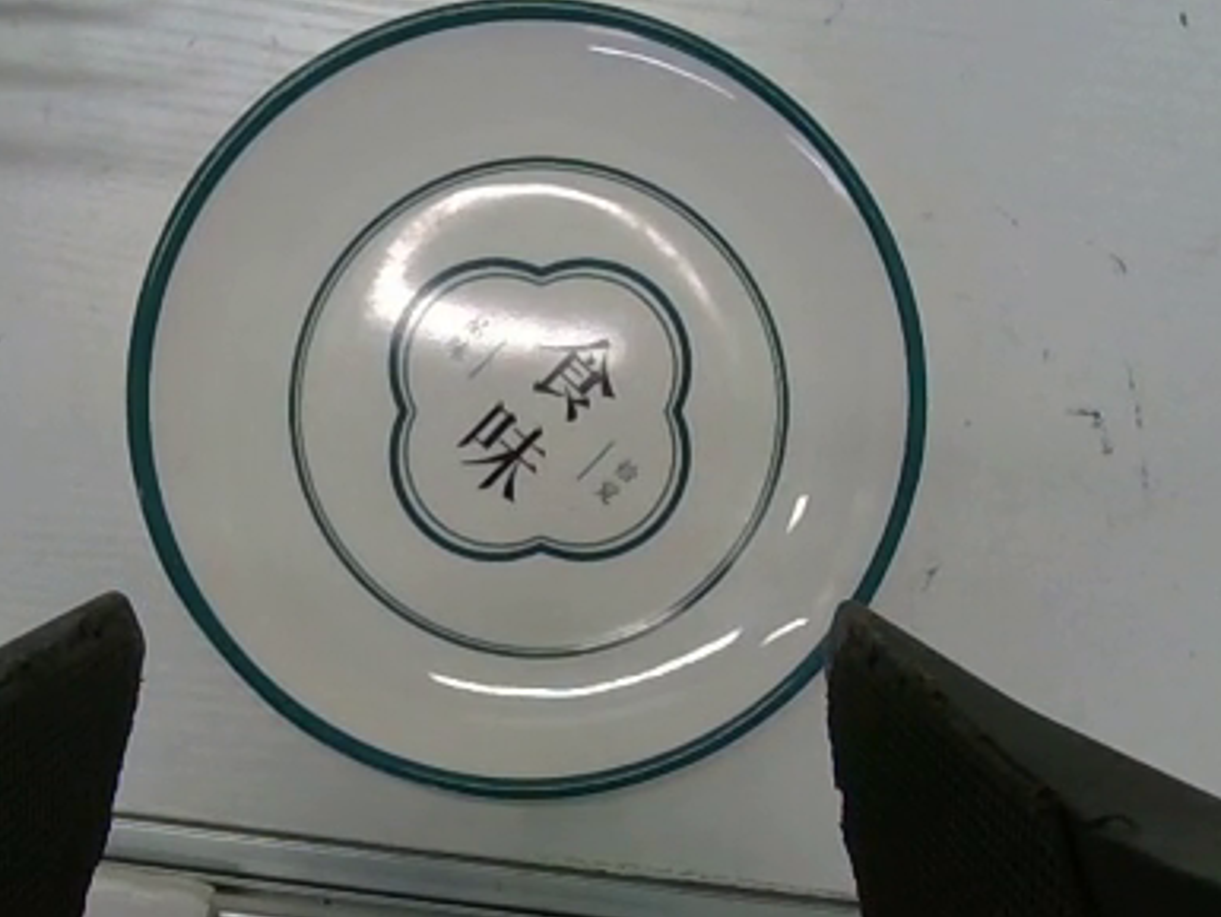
From the camera, how far is the white plate in centimeters? Answer: 29.0 centimeters
Quick check: width of the white plate in centimeters? Answer: 18.6 centimeters
